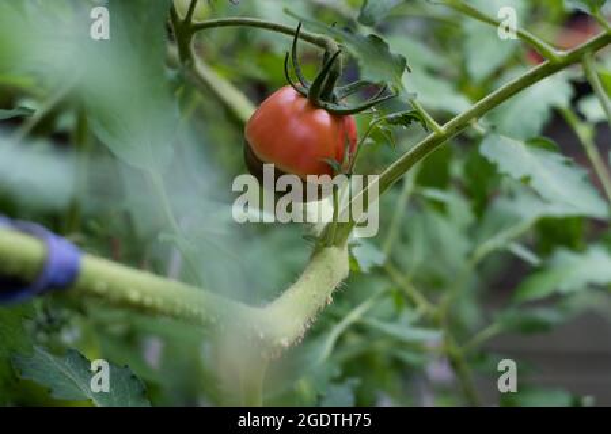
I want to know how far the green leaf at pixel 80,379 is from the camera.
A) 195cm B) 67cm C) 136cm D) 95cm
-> B
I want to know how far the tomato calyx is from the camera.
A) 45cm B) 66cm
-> B
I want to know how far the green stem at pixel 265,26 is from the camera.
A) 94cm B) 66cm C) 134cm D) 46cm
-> B
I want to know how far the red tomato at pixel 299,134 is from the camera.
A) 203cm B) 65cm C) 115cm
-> B
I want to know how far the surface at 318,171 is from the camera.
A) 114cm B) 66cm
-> B
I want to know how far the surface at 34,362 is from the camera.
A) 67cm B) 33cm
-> A
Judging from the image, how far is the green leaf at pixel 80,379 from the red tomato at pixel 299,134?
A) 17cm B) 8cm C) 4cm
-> A
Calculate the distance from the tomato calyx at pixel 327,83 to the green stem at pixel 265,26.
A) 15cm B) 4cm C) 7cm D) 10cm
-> B
